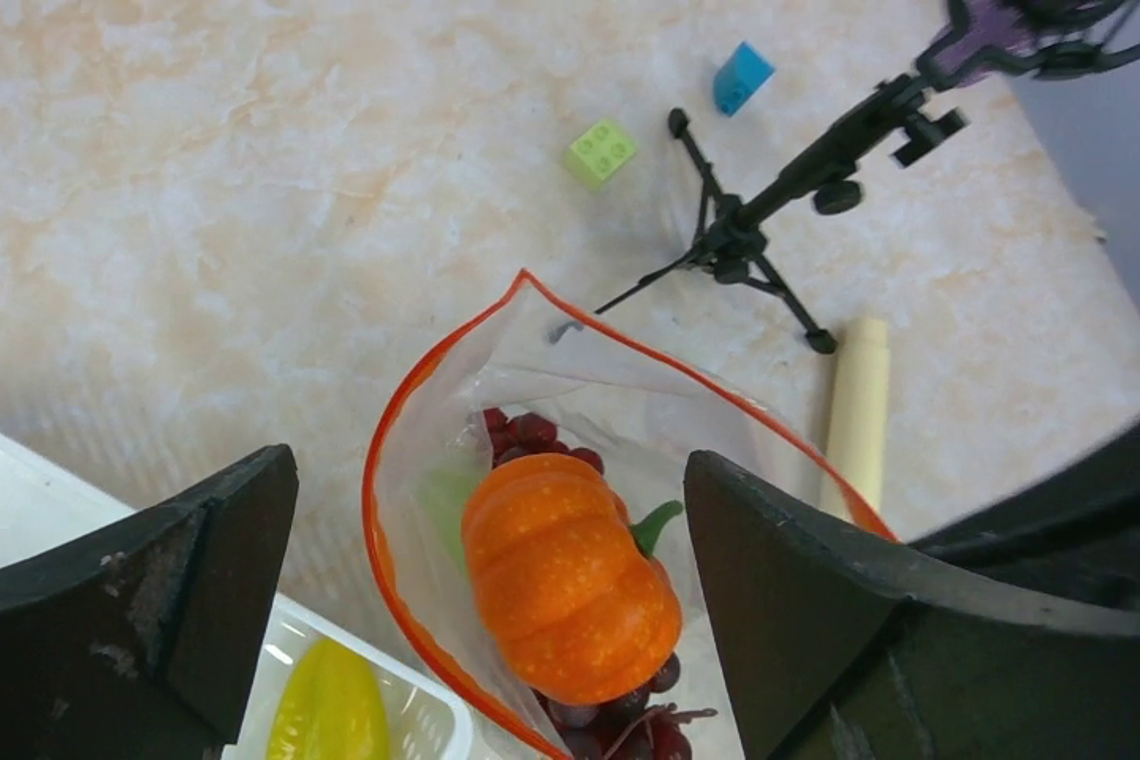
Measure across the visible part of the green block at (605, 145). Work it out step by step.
Actual size ≈ 4.4 cm
Opposite edges: (575, 175), (622, 130)
Apparent size = √((622 − 575)² + (175 − 130)²) = 65 px
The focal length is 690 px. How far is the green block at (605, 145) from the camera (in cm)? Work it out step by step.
Depth = focal length × actual size / apparent size = 690 × 4.4 / 65 = 46.7 cm
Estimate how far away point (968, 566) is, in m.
0.154
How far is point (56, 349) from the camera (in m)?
0.382
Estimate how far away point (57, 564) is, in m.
0.085
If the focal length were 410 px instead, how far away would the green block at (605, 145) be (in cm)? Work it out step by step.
Depth = focal length × actual size / apparent size = 410 × 4.4 / 65 = 27.8 cm
